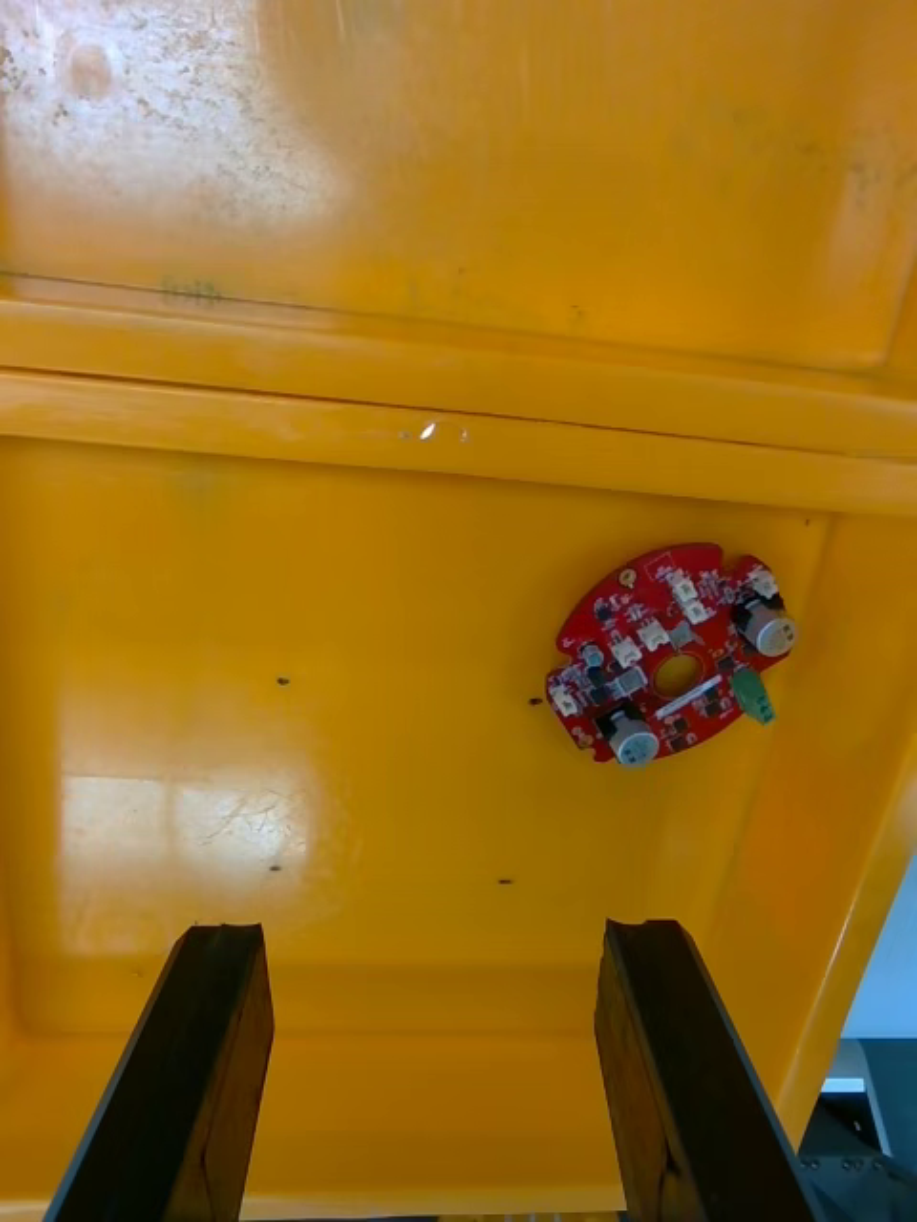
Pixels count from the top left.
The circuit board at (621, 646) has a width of nine centimetres.
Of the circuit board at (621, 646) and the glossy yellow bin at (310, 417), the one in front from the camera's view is the glossy yellow bin.
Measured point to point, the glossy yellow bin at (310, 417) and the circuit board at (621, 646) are fourteen centimetres apart.
